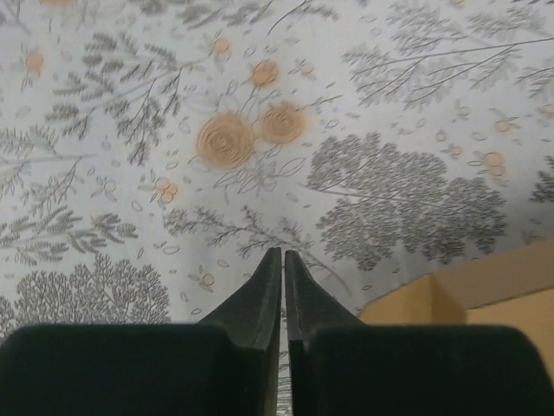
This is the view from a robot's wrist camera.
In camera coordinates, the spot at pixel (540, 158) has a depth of 9.3 inches.
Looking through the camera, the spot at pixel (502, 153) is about 9.4 inches away.
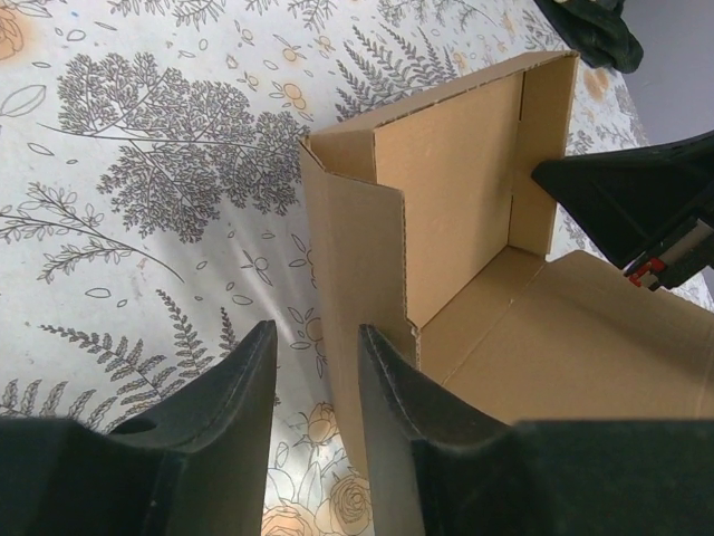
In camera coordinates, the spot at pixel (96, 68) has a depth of 7.8 inches.
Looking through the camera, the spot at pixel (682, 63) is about 24.8 inches away.
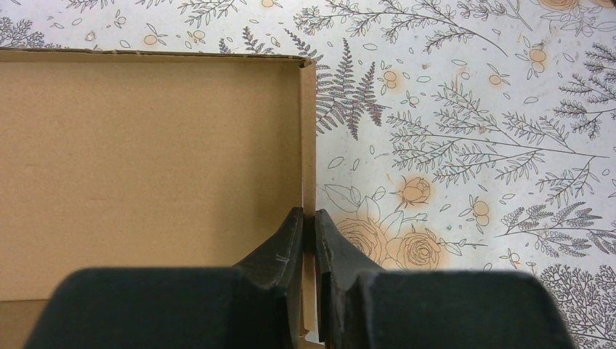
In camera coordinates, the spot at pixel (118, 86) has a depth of 5.9 inches.
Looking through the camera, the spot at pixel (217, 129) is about 6.1 inches away.
